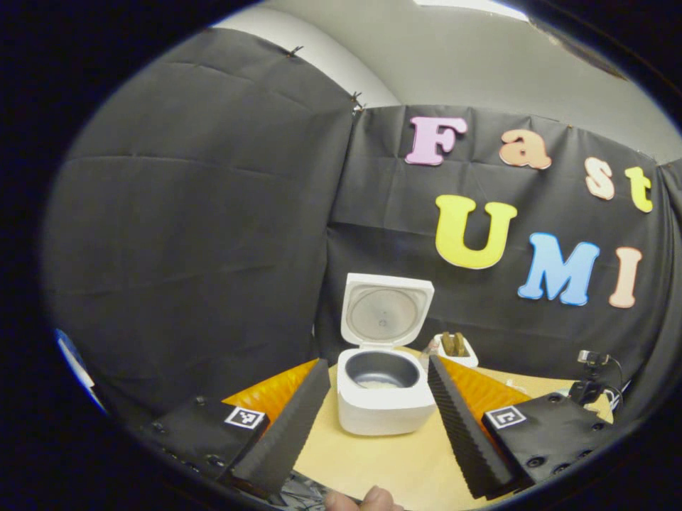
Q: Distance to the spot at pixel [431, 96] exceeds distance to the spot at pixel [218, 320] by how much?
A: about 149.7 centimetres
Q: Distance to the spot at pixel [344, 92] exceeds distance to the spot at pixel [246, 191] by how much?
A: about 32.6 centimetres
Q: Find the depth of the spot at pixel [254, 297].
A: about 87.6 centimetres
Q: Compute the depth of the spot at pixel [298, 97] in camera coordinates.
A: about 84.8 centimetres
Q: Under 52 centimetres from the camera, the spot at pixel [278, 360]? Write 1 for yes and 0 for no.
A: 0
